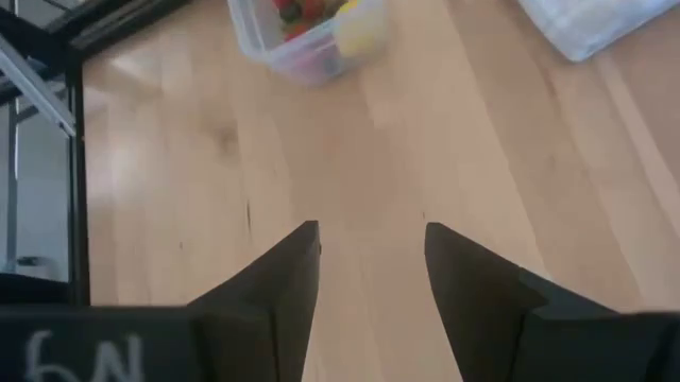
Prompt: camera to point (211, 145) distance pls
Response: 377mm

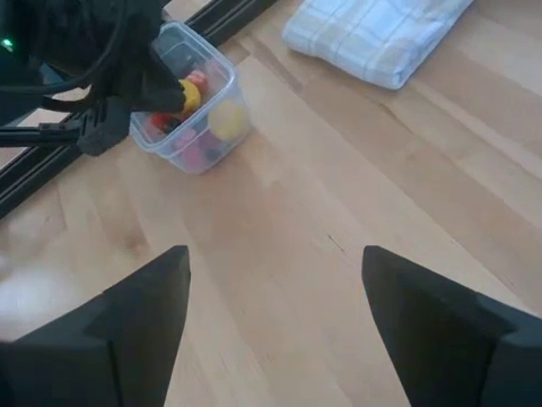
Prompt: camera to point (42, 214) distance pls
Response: 496mm

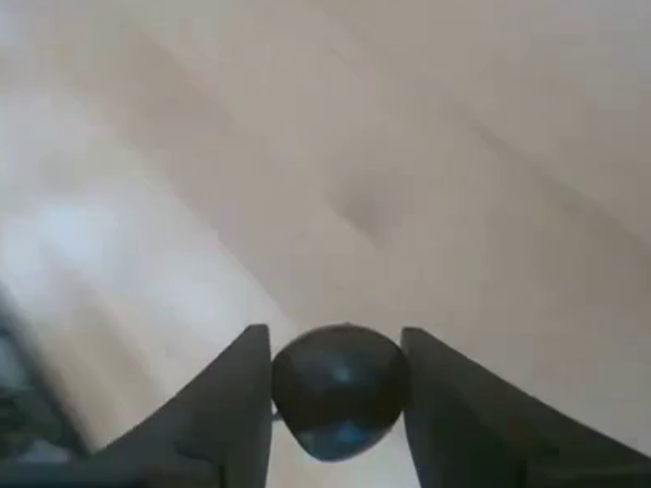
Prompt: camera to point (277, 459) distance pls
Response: 204mm

